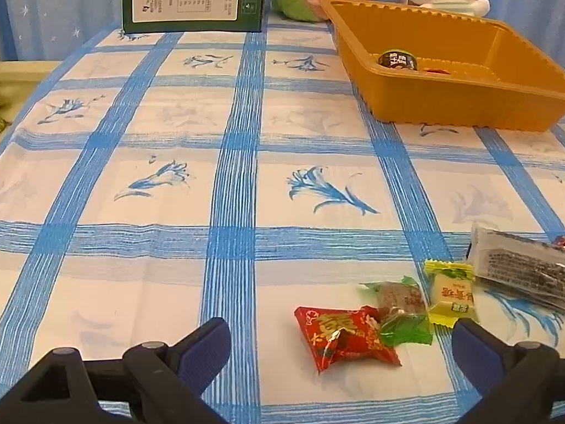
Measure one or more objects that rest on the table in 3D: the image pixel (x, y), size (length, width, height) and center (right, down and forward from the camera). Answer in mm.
- red candy packet: [331, 336]; [46, 27, 17]; [29, 60, 183] mm
- clear plastic snack packet: [403, 317]; [42, 32, 15]; [60, 48, 200] mm

